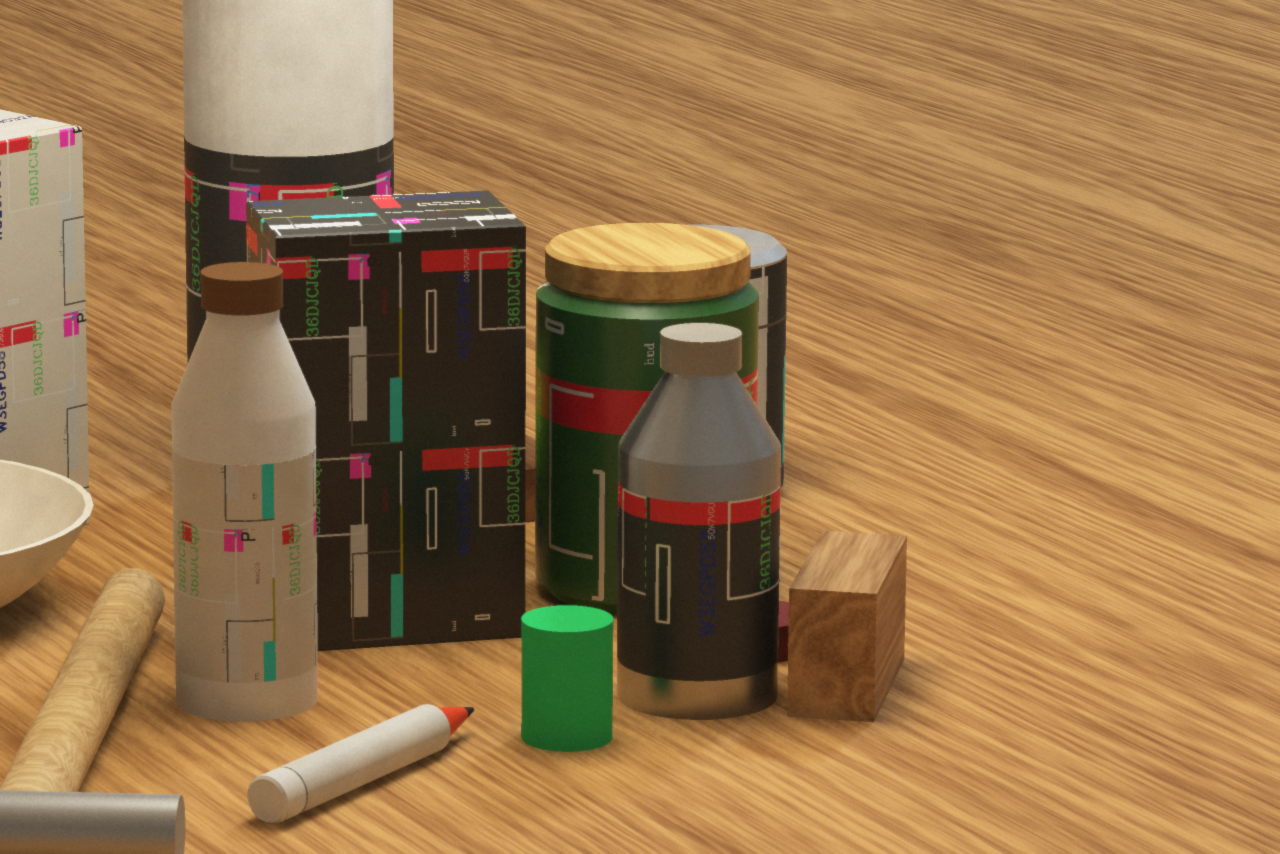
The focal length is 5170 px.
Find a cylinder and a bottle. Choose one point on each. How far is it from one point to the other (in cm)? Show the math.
Cylinder: pixel (567, 678), depth ≈ 186.7 cm
Bottle: pixel (244, 509), depth ≈ 188.5 cm
Gap in the image plane ≈ 13.3 cm
Depth gap = 188.5 − 186.7 = 1.8 cm
Distance = √(gap in the image plane² + depth gap²) = √(13.3² + 1.8²) = 13.4 cm
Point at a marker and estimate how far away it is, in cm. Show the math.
Position in the image: (353, 762)
Opposite edges: (352, 735), (372, 780)
Span in the image = √((372 − 352)² + (780 − 735)²) = 49 px
Physical span ≈ 1.7 cm
Distance = focal length × physical span / span in the image = 5170 × 1.7 / 49 = 179.4 cm
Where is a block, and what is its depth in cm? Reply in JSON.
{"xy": [846, 626], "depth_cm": 190.3}
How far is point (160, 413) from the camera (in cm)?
233.9
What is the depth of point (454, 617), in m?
2.000
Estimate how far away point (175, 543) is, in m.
1.907
